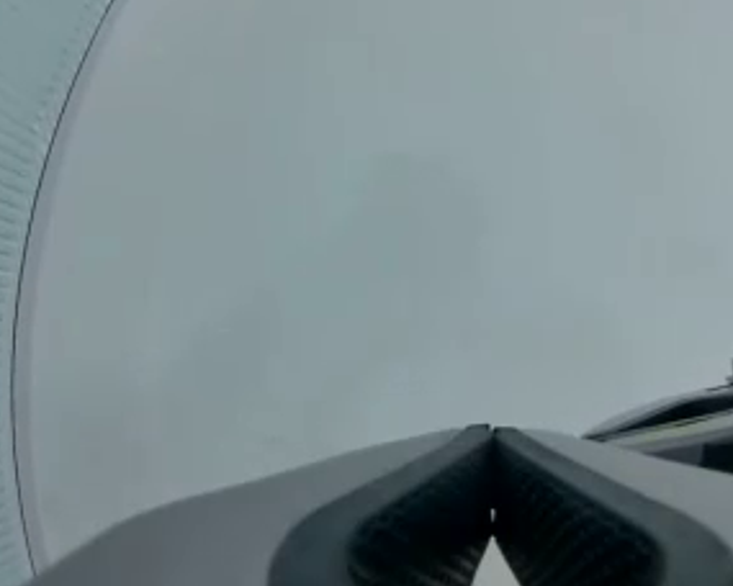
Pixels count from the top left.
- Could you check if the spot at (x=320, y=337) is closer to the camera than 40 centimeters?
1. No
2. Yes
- 1
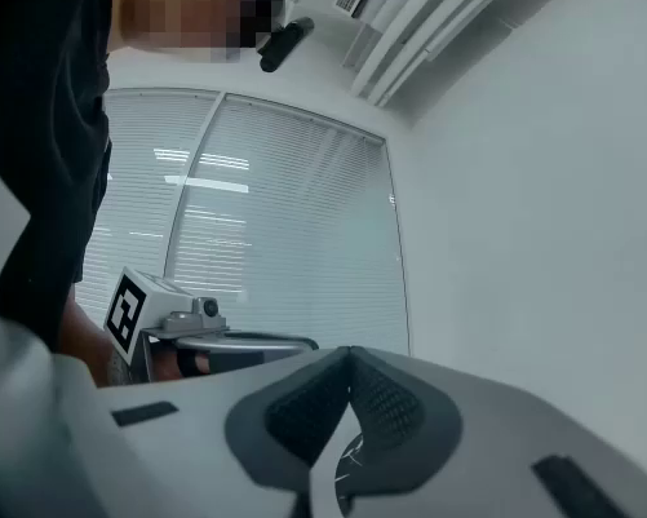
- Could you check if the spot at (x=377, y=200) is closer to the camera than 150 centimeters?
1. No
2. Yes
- 2
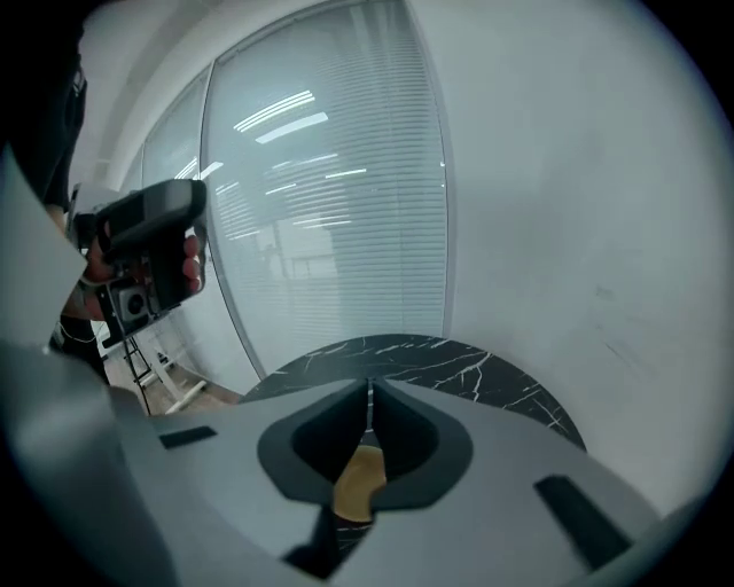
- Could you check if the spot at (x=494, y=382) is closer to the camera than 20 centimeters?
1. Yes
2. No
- 2
